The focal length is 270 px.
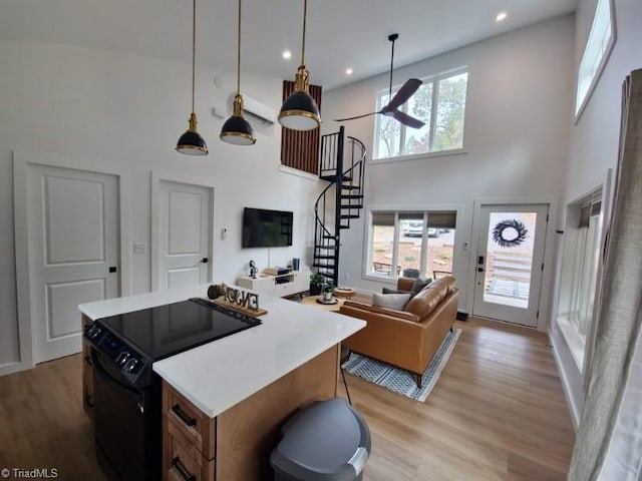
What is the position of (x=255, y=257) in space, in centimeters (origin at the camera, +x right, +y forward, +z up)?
(-117, 484, -29)

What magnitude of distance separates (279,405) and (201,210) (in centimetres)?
341

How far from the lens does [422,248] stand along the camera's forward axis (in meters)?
5.40

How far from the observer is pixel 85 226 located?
2.94 m

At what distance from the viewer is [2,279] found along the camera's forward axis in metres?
2.49

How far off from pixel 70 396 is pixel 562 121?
262 inches

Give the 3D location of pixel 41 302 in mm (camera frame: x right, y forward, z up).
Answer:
(-2807, 2732, -620)

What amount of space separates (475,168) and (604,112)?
259cm

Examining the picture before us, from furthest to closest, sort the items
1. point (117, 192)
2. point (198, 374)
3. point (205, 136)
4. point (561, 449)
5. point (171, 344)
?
point (205, 136)
point (117, 192)
point (561, 449)
point (171, 344)
point (198, 374)

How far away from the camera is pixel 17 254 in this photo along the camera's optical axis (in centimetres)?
254

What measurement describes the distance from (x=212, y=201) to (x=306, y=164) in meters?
2.38

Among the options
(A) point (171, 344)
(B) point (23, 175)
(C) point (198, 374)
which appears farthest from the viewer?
(B) point (23, 175)

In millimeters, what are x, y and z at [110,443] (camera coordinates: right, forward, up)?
(-1078, 1395, -1042)

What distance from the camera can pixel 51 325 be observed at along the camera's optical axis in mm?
2820

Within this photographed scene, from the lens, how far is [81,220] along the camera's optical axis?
9.55 feet

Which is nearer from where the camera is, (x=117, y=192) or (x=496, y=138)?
(x=117, y=192)

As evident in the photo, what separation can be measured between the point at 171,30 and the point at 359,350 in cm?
389

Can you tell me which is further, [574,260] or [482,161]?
[482,161]

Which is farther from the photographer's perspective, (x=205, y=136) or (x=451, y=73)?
(x=451, y=73)

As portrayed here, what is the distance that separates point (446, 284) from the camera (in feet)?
11.1

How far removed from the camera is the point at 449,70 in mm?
4957

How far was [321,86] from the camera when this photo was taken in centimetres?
593

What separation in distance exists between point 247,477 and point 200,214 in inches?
138
